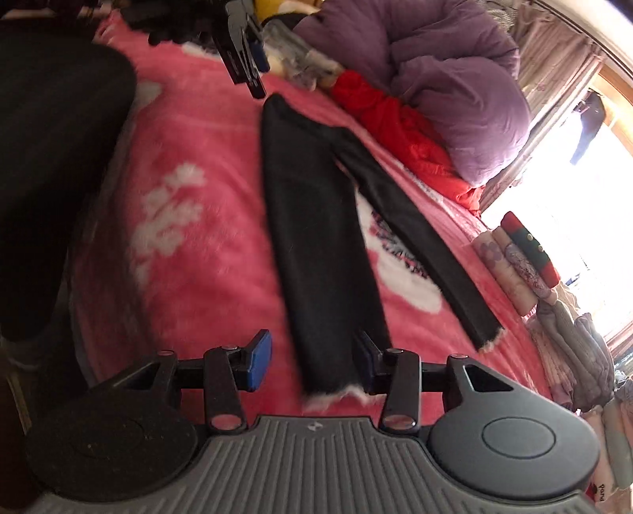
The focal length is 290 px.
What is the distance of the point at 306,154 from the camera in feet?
1.15

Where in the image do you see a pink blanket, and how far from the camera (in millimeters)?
(198,277), 163 millimeters

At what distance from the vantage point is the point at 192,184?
0.20m

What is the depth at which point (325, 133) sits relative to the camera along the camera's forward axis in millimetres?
439

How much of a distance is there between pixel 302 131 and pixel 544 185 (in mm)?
3244

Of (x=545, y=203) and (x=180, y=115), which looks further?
(x=545, y=203)

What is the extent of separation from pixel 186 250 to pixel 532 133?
7.740 feet

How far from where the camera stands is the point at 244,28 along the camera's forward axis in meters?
0.26

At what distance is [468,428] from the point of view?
5.1cm

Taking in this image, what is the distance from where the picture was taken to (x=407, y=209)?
425mm

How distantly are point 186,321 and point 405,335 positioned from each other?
0.18m

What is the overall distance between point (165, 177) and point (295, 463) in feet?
0.69

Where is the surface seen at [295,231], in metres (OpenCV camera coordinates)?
(-0.014, -0.029, 0.237)

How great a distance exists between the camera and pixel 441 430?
0.05m

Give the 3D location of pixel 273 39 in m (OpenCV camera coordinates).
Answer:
(-0.099, -0.562, 0.562)

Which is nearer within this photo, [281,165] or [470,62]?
[281,165]

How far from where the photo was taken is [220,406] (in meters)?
0.06

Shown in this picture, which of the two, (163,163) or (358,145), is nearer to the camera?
(163,163)
